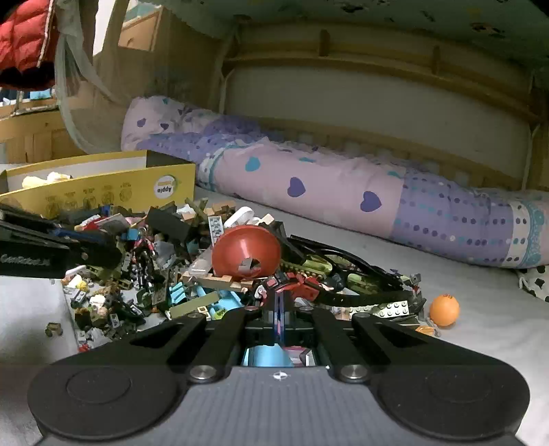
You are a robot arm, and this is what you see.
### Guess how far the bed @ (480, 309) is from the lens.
29.6 centimetres

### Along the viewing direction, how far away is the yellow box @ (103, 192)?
41.3 centimetres

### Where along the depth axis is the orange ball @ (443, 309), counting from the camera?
25.3 centimetres

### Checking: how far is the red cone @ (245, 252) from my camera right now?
24.6 centimetres

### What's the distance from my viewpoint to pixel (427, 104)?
104.7 centimetres

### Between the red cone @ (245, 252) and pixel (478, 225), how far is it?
47.4 centimetres

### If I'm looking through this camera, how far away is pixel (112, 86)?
79.6 centimetres

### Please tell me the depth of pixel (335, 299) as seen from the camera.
22.8 centimetres

